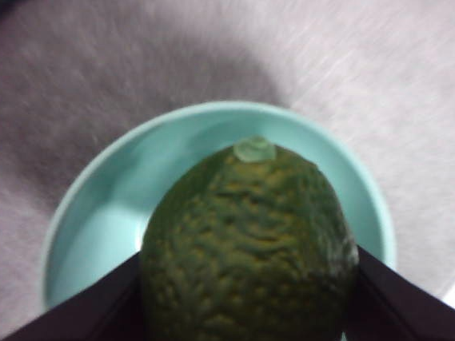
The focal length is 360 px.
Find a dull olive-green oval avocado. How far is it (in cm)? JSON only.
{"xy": [249, 250], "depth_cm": 7.0}
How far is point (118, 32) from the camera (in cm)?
16.3
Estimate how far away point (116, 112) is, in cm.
16.6
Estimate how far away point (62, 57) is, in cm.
15.9
